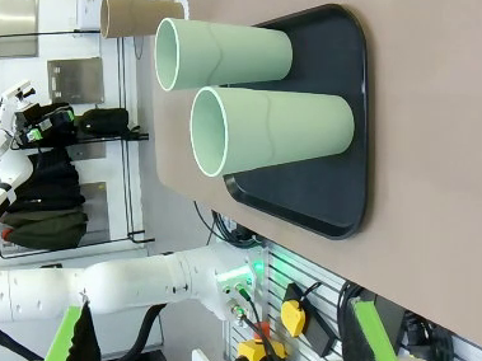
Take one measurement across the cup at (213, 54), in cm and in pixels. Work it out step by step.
Actual size ≈ 17.1 cm
Edge pixels: (155, 54), (291, 54)
Size in pixels = 291 − 155 = 136 px
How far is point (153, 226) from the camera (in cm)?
410.1
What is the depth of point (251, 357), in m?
0.924
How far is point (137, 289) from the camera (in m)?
0.909
